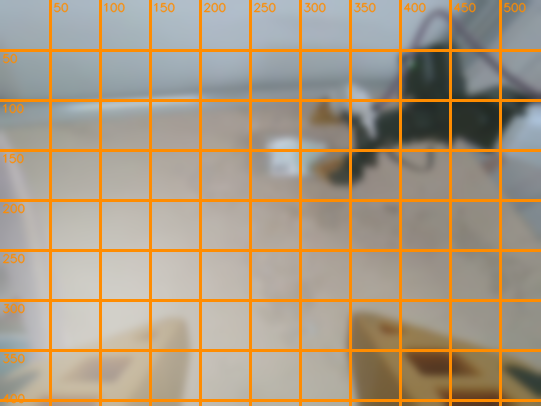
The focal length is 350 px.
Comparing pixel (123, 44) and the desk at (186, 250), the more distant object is pixel (123, 44).
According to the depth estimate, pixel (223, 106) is 620 mm from the camera.
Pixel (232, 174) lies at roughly 548 mm from the camera.
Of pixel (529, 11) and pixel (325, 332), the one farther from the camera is pixel (529, 11).
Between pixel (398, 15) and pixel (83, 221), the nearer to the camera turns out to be pixel (83, 221).
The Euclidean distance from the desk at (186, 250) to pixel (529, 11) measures 823 mm.
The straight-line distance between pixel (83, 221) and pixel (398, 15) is 732 mm.
